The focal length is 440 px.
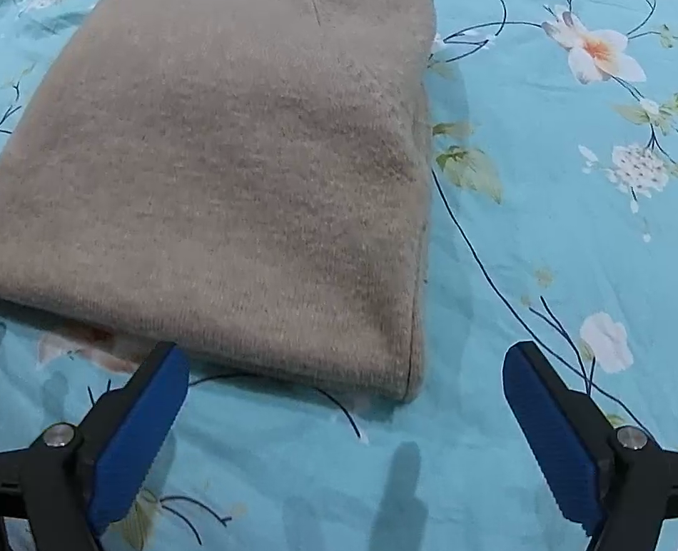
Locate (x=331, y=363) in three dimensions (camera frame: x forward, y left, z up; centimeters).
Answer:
(15.2, 0.3, -3.1)

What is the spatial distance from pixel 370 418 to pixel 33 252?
0.16 metres

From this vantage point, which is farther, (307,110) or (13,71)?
(13,71)

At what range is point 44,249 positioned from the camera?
15.9cm

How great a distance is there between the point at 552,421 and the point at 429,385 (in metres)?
0.09

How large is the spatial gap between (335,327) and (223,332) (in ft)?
0.13

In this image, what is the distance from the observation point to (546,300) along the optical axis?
195 millimetres

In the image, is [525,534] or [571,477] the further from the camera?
[525,534]

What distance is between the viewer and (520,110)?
252mm

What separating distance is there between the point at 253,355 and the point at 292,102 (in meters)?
0.10

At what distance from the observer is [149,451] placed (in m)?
0.09

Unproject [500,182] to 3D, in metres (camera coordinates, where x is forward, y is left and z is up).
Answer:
(0.225, -0.088, 0.049)

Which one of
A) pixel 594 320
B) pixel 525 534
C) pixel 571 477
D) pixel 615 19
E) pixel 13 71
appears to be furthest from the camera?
pixel 615 19

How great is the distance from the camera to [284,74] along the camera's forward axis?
0.17 m

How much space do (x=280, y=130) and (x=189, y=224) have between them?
51 millimetres

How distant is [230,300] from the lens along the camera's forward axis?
0.16 metres

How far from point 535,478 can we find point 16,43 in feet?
1.55

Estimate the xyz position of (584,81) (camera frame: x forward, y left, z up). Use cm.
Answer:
(27.2, -18.7, 14.2)

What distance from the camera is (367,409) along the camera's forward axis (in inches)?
6.65

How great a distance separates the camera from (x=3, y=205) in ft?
0.54

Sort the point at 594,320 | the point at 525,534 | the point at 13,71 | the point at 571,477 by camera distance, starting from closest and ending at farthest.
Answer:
1. the point at 571,477
2. the point at 525,534
3. the point at 594,320
4. the point at 13,71

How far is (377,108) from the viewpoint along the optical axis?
6.52 inches

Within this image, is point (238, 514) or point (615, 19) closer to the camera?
point (238, 514)
